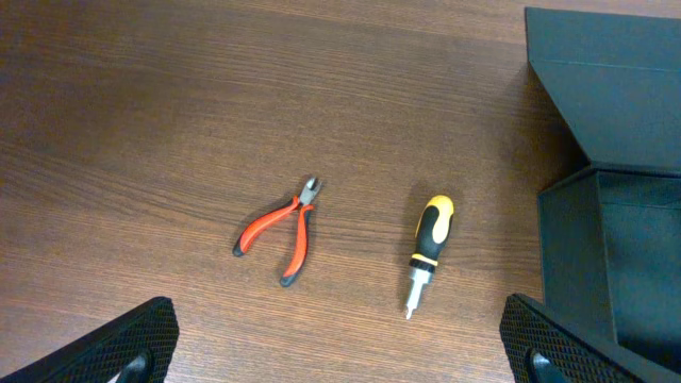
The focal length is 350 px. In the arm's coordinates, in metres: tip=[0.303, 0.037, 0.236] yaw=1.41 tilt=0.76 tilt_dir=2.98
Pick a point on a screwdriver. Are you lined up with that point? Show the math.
Screwdriver: at (433, 227)
Spot straight below the gripper: (339, 303)
Error right in the image: about 0.087 m
Error up in the image: about 0.069 m
Image right, in the arm's axes = (cos(yaw), sin(yaw)) = (cos(1.41), sin(1.41)) = (0.160, 0.987)
Image up, in the arm's axes = (-sin(yaw), cos(yaw)) = (-0.987, 0.160)
Move = error right * image right + error up * image up = 0.087 * (0.160, 0.987) + 0.069 * (-0.987, 0.160) = (-0.054, 0.097) m
Goal = tip + move = (0.303, 0.037) + (-0.054, 0.097) = (0.249, 0.134) m
Distance to move = sqrt((-0.054)^2 + 0.097^2) = 0.111 m
Lined up (within 0.02 m)? 0.111 >= 0.02, so no
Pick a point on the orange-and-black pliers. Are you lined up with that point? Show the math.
Orange-and-black pliers: at (301, 201)
Spot straight below the gripper: (339, 303)
Error right in the image: about -0.038 m
Error up in the image: about 0.097 m
Image right, in the arm's axes = (cos(yaw), sin(yaw)) = (cos(1.41), sin(1.41)) = (0.160, 0.987)
Image up, in the arm's axes = (-sin(yaw), cos(yaw)) = (-0.987, 0.160)
Move = error right * image right + error up * image up = -0.038 * (0.160, 0.987) + 0.097 * (-0.987, 0.160) = (-0.102, -0.022) m
Goal = tip + move = (0.303, 0.037) + (-0.102, -0.022) = (0.201, 0.015) m
Distance to move = sqrt((-0.102)^2 + (-0.022)^2) = 0.104 m
Lined up (within 0.02 m)? 0.104 >= 0.02, so no
